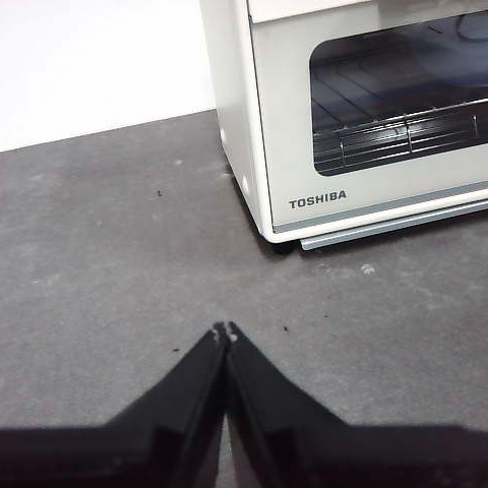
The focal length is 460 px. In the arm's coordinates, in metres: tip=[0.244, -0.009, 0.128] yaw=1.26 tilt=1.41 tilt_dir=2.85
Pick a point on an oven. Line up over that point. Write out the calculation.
Oven: at (398, 136)
Where the gripper would land: below the image
Error right in the image ≈ 0.114 m
Error up in the image ≈ 0.214 m
Image right, in the arm's axes = (cos(yaw), sin(yaw)) = (cos(1.26), sin(1.26)) = (0.306, 0.952)
Image up, in the arm's axes = (-sin(yaw), cos(yaw)) = (-0.952, 0.306)
Move = error right × image right + error up × image up = 0.114 × (0.306, 0.952) + 0.214 × (-0.952, 0.306) = (-0.169, 0.174) m
Target = tip + move = (0.244, -0.009) + (-0.169, 0.174) = (0.075, 0.165) m
Length of the move = √((-0.169)² + 0.174²) = 0.243 m
Lined up to begin with (within 0.02 m)? 0.243 ≥ 0.02, so no
